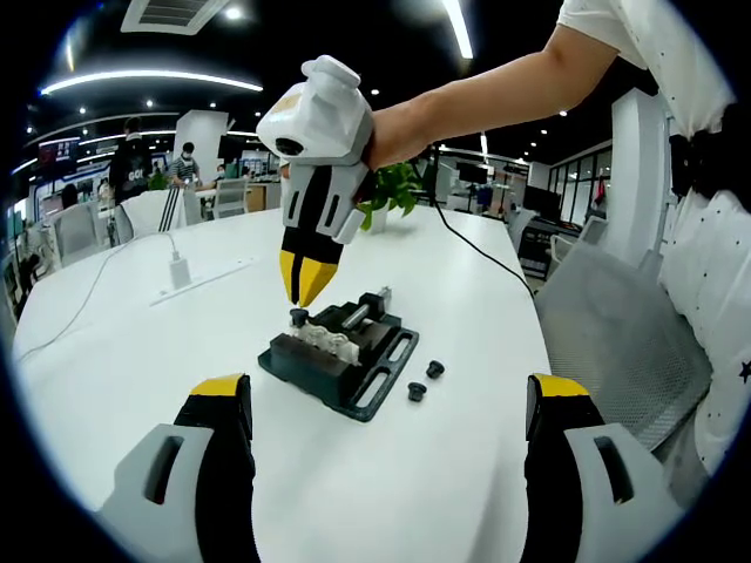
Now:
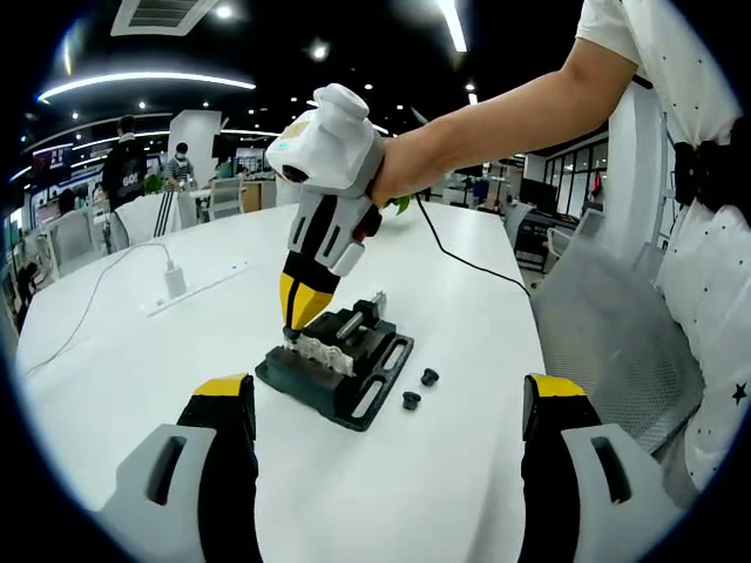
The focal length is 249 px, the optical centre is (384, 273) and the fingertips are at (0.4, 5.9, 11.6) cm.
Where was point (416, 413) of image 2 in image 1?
[422, 405]
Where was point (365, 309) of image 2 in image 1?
[371, 301]
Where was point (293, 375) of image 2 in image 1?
[297, 363]
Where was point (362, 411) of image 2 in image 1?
[366, 401]
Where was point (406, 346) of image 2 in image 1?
[411, 340]
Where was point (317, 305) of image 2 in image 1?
[324, 277]
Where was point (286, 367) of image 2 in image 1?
[290, 354]
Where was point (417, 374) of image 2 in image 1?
[422, 367]
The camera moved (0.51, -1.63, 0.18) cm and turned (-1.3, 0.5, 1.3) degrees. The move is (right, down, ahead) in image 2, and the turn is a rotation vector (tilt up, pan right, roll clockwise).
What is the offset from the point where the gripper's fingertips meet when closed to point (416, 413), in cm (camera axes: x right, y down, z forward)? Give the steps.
In image 1: (422, 405)
Lens distortion: too large to triangulate
Depth: about 21.6 cm
Right of the camera: about 3.2 cm
Down from the camera: about 13.9 cm
Offset = (right, down, depth) - fingertips = (3.2, 13.9, 21.6) - (0.4, 5.9, 11.6) = (2.8, 8.0, 10.0) cm
Between the fingers? no
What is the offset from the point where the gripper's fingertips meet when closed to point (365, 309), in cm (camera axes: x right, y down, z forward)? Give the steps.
In image 1: (371, 301)
Lens distortion: small
Corrected for the turn = (371, 301) rotated by (1.3, -0.5, -1.3) degrees = (369, 296)
Shift in y = 296 - 309 = -13 px
Pixels from centre = 296 - 273 = 23 px
Depth = (focal length * move down - pixels from centre * move ahead) / shift = (249 * (-1.63) - 23 * 0.18) / (-13) = (-405.87 - 4.14) / (-13) = -410.01 / (-13) = 31.5 cm
Right of the camera = (x - centre x) * depth / focal length = (365 - 384) * 31.5 / 249 = -2.4 cm
Down from the camera = (y - centre y) * depth / focal length = (309 - 273) * 31.5 / 249 = 4.6 cm
Offset = (right, down, depth) - fingertips = (-2.4, 4.6, 31.5) - (0.4, 5.9, 11.6) = (-2.8, -1.3, 19.9) cm
Between the fingers? no
